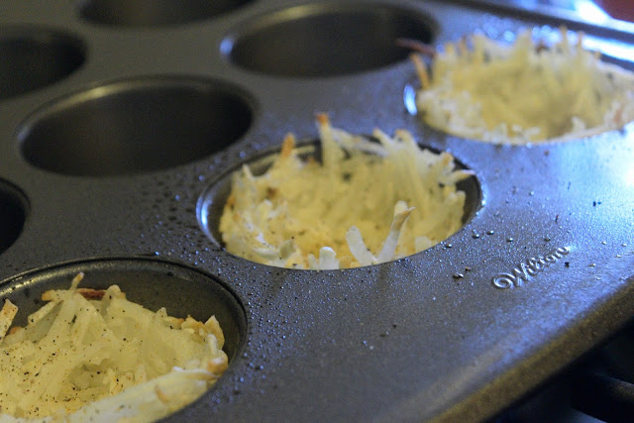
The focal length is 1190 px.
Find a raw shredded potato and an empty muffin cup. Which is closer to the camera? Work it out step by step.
Raw shredded potato: at (345, 202), depth ≈ 30.8 cm
Empty muffin cup: at (135, 127), depth ≈ 36.3 cm
Compare the depths: 30.8 < 36.3
Answer: raw shredded potato
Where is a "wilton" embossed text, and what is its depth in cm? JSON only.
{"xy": [528, 268], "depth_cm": 25.4}
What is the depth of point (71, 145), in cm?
35.6
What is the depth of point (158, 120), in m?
0.363
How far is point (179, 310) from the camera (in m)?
0.268
